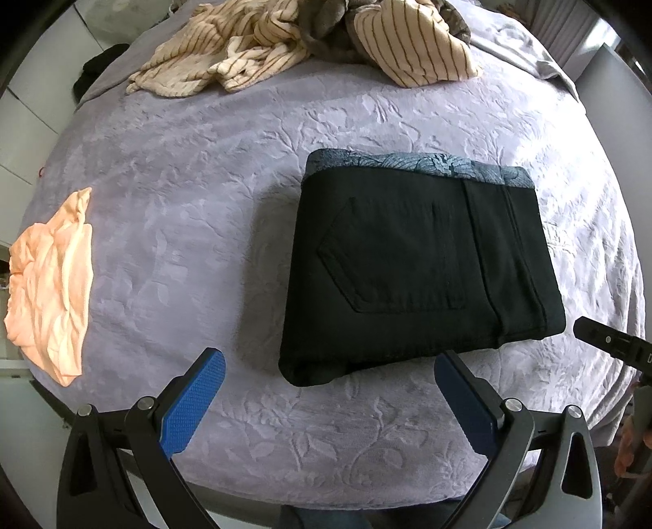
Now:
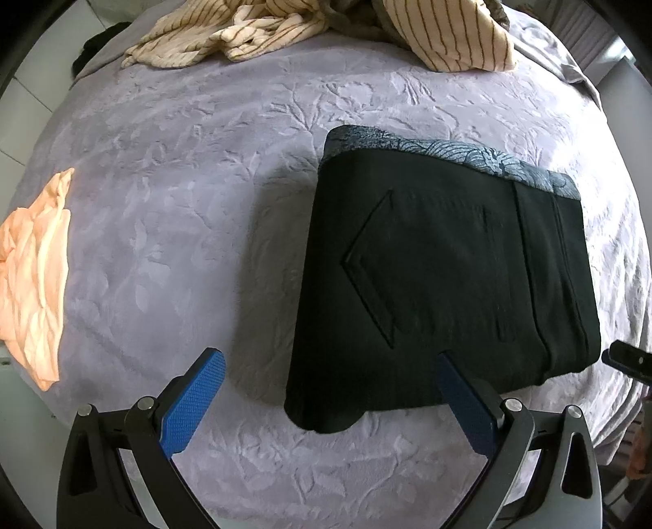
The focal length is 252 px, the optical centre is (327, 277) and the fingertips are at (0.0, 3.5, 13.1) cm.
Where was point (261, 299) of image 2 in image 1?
[261, 289]
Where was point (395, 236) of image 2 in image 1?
[356, 232]
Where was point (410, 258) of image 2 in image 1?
[368, 247]
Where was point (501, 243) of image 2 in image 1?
[451, 232]
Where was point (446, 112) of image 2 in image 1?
[411, 127]
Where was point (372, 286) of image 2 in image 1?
[340, 269]
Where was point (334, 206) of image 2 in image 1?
[310, 212]
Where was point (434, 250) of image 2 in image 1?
[387, 240]
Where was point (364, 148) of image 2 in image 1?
[332, 167]
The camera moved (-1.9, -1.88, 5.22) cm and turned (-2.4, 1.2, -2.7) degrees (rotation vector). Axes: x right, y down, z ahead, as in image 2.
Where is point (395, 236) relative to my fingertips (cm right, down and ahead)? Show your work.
Match in image 1: (356, 232)
Lens distortion: small
Corrected for the turn = (356, 232) rotated by (2.4, -1.2, 2.7) degrees = (353, 222)
Disparity in x = 353 - 395 = -42 px
Pixels from centre = 353 - 327 = 26 px
Depth = (focal length * move right - pixels from centre * move ahead) / disparity = (252 * (-1.9) - 26 * 5.22) / (-42) = (-478.8 - 135.72) / (-42) = -614.52 / (-42) = 14.6 cm
Right of the camera = (x - centre x) * depth / focal length = (395 - 327) * 14.6 / 252 = 3.9 cm
Down from the camera = (y - centre y) * depth / focal length = (236 - 277) * 14.6 / 252 = -2.4 cm
From the fingertips = (right, down, depth) - fingertips = (3.9, -2.4, 14.6) - (0.0, 3.5, 13.1) = (3.9, -5.9, 1.5) cm
Between the fingers? no
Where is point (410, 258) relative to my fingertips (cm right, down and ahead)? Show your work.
Match in image 1: (368, 247)
Lens distortion: small
Corrected for the turn = (368, 247) rotated by (2.4, -1.2, 2.7) degrees = (364, 238)
Disparity in x = 364 - 410 = -46 px
Pixels from centre = 364 - 327 = 37 px
Depth = (focal length * move right - pixels from centre * move ahead) / disparity = (252 * (-1.9) - 37 * 5.22) / (-46) = (-478.8 - 193.14) / (-46) = -671.94 / (-46) = 14.6 cm
Right of the camera: about 5.0 cm
Down from the camera: about -1.1 cm
From the fingertips = (right, down, depth) - fingertips = (5.0, -1.1, 14.6) - (0.0, 3.5, 13.1) = (5.0, -4.6, 1.5) cm
Between the fingers? no
